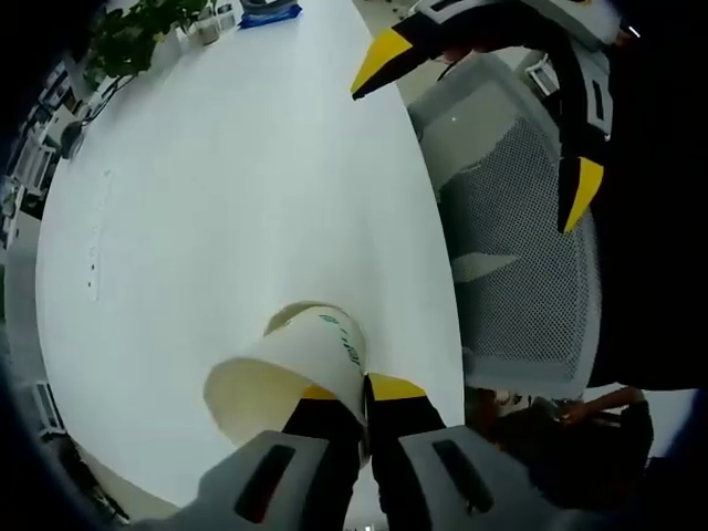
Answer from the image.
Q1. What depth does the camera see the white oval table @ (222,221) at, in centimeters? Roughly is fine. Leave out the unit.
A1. 25

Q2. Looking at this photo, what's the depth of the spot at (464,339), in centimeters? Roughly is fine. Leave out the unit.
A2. 28

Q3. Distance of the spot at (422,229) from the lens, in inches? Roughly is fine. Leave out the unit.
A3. 11

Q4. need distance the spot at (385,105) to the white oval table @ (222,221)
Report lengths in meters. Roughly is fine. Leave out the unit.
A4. 0.29

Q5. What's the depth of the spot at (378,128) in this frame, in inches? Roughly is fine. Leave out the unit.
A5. 12

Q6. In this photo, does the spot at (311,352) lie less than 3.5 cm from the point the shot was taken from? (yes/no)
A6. No

